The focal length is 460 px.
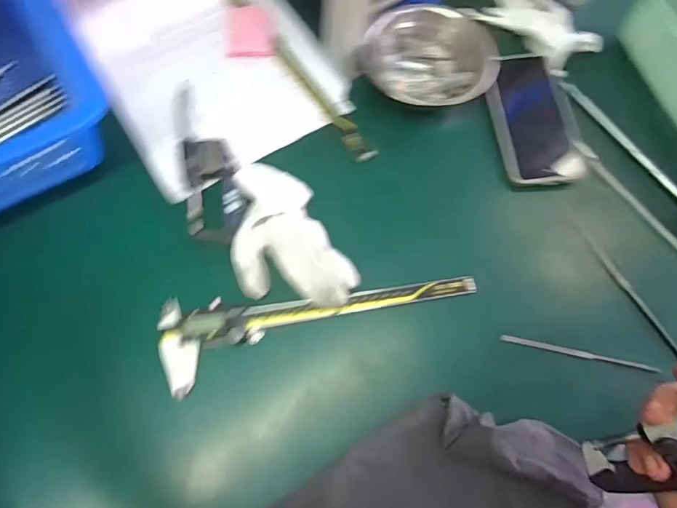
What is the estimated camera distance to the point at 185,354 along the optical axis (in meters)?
0.39

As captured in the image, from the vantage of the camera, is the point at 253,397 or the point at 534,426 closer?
the point at 534,426

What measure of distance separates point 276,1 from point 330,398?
1.520ft

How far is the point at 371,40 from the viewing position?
483 millimetres

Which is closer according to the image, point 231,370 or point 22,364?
point 22,364

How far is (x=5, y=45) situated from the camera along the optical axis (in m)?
0.46

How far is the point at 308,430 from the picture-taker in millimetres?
523

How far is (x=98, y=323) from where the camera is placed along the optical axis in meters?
0.44

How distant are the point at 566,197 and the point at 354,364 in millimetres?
287

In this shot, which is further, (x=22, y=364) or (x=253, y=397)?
(x=253, y=397)

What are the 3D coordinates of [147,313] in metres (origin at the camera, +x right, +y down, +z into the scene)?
(-0.196, 0.060, 0.460)

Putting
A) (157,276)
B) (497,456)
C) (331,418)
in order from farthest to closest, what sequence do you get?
1. (331,418)
2. (157,276)
3. (497,456)

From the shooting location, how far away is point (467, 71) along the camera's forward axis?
47.6cm

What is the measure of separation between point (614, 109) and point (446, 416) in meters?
0.44

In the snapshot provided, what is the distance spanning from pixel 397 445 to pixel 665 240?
0.34 metres

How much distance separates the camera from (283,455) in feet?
1.67

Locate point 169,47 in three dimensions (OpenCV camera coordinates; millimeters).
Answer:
(-187, -226, 496)

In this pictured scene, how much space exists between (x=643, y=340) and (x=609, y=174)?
0.17 m

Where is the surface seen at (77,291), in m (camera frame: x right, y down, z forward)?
(-0.256, 0.037, 0.437)

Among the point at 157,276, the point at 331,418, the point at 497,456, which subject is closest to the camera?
the point at 497,456

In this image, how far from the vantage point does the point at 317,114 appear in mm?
489

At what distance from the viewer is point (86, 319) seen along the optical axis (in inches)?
17.19

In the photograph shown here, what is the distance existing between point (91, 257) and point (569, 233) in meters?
0.48
